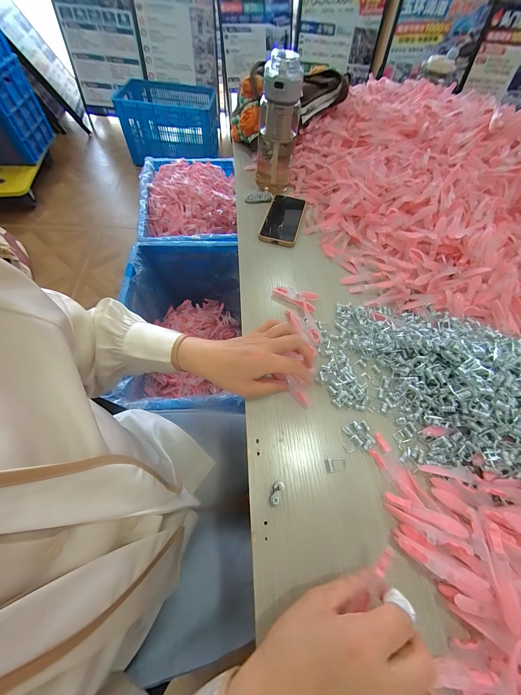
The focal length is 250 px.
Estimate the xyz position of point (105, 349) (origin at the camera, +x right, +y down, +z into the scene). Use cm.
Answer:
(-20.0, 0.3, 31.7)

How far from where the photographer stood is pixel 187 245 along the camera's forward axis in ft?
3.17

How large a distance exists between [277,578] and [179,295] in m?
1.05

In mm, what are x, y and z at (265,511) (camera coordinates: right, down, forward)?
(5, 179, 269)

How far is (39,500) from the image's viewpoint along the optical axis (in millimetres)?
157

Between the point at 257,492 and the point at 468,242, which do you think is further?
the point at 468,242

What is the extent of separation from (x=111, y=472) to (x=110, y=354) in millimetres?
164

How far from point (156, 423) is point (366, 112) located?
86.4 cm

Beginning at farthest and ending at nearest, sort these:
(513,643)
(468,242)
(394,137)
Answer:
(394,137) → (468,242) → (513,643)

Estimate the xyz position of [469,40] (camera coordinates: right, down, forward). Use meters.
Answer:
(1.352, -1.987, 1.592)

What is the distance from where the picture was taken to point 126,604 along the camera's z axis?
0.689 feet

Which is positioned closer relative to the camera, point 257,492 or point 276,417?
point 257,492

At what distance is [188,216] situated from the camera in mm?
1034

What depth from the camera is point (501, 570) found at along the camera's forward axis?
233 millimetres

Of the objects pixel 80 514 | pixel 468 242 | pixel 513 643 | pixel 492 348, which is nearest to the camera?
pixel 80 514

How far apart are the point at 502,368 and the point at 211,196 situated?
1.18 m

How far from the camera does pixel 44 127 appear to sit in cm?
157.9

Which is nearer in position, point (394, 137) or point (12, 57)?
point (394, 137)

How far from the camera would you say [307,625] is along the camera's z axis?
7.40 inches

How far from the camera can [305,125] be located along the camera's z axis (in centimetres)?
59.2

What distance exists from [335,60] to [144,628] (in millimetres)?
3068

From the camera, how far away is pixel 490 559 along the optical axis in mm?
239

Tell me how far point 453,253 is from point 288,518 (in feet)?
1.67
